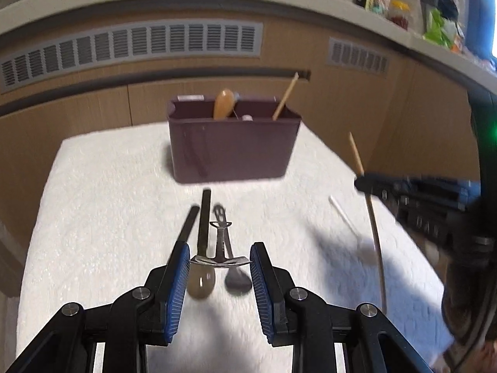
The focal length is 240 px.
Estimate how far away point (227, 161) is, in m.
0.335
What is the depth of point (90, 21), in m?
0.326
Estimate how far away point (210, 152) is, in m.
0.321
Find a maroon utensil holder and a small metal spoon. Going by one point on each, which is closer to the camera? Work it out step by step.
Maroon utensil holder: pixel (231, 148), depth ≈ 32.2 cm
Small metal spoon: pixel (237, 282), depth ≈ 23.6 cm
Comparison: 23.6 < 32.2
Answer: small metal spoon
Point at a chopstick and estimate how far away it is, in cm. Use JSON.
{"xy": [382, 292], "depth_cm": 21.3}
